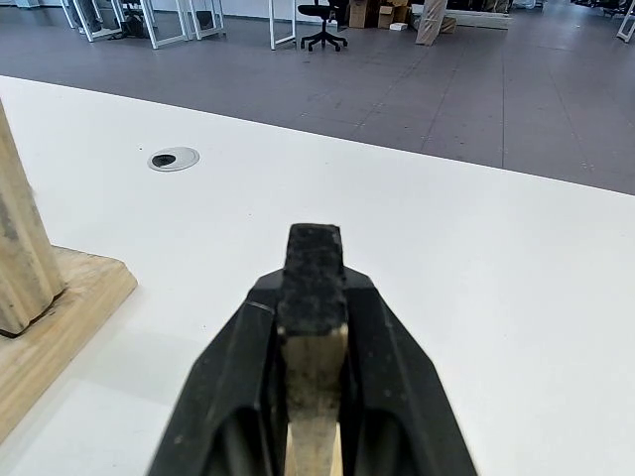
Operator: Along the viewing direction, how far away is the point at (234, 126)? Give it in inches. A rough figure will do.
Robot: 16
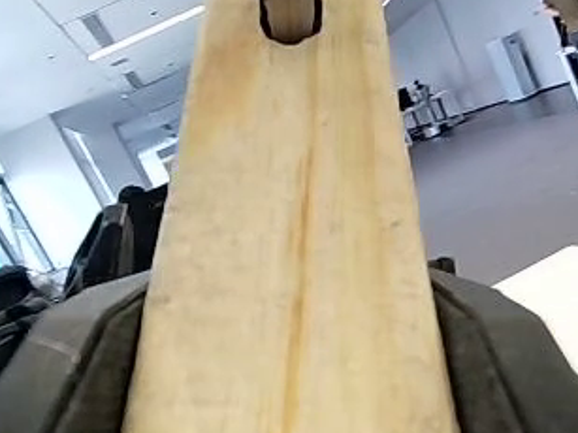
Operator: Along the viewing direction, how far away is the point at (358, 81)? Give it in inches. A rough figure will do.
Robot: 4
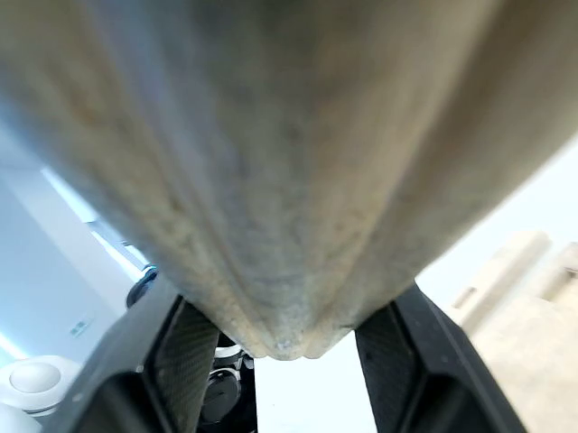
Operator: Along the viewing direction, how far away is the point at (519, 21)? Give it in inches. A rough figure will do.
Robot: 1
